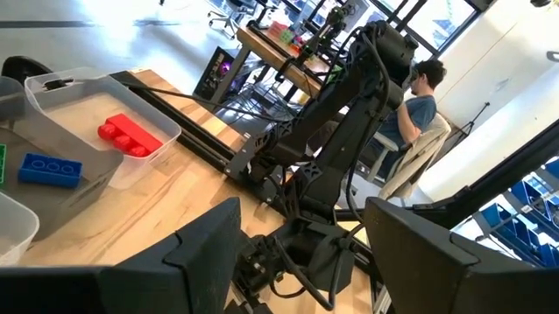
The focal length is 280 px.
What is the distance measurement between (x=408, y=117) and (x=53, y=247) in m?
1.996

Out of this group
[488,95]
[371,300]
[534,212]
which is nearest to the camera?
[371,300]

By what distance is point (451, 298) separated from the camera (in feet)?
0.199

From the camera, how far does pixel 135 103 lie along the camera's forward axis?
21.87 inches

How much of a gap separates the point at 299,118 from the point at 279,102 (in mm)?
2311

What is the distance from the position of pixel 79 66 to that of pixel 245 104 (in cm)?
123.4

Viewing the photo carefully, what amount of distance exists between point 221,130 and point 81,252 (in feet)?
1.476

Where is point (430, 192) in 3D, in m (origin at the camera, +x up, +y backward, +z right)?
(-0.528, -4.132, 2.225)

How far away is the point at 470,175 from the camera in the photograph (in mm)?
3778

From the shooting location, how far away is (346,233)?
36.0cm

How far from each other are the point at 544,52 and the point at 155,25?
4922 millimetres

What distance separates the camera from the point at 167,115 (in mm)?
652

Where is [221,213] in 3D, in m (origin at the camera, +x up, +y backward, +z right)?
(-0.018, -0.088, -0.018)

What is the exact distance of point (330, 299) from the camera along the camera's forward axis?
0.321 metres

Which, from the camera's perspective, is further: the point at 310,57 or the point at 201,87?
the point at 201,87

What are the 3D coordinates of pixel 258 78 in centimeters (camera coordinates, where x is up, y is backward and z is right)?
(78.8, -284.6, -20.5)

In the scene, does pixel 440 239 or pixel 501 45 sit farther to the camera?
pixel 501 45

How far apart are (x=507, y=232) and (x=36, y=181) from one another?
192.45 inches

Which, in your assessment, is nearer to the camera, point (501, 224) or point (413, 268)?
point (413, 268)

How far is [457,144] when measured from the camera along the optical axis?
14.391ft

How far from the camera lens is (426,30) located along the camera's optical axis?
4.211m

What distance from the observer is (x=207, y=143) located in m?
0.655

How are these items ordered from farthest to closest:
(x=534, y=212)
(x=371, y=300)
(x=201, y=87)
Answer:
(x=534, y=212) → (x=201, y=87) → (x=371, y=300)
